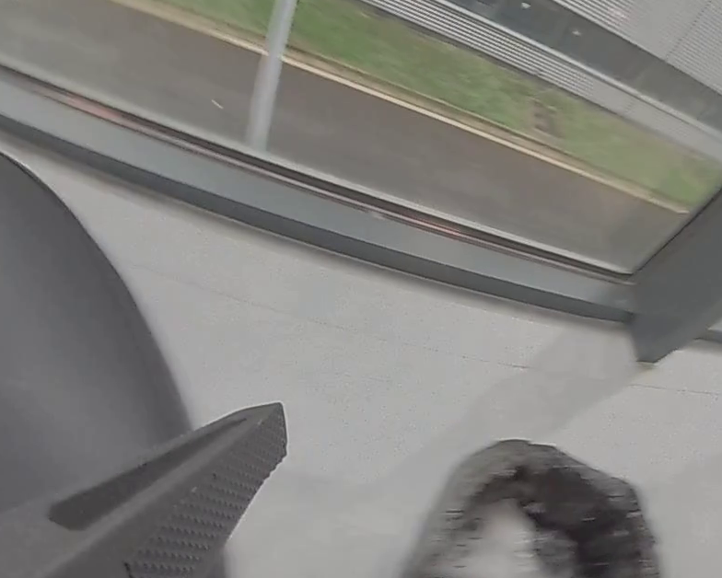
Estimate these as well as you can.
Depth-wise, which is further back, point (x=158, y=116) or point (x=190, y=394)?
point (x=158, y=116)
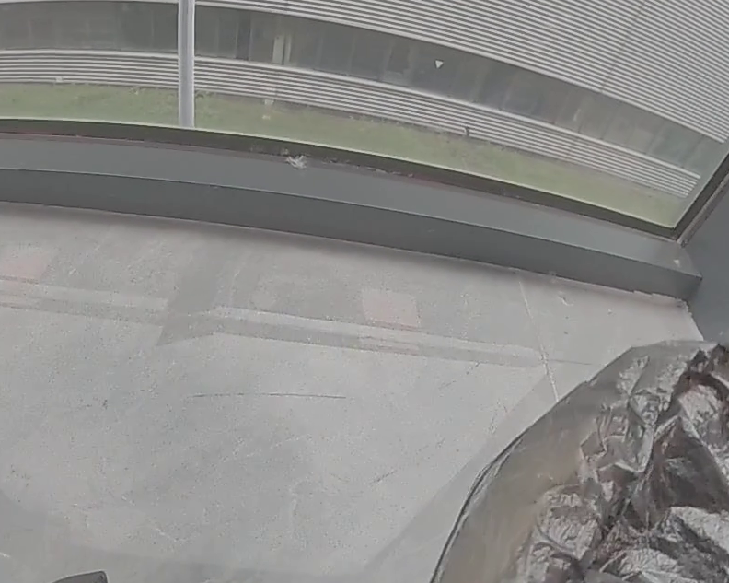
Depth-wise, which is further back, point (x=519, y=64) or point (x=227, y=387)?
point (x=519, y=64)
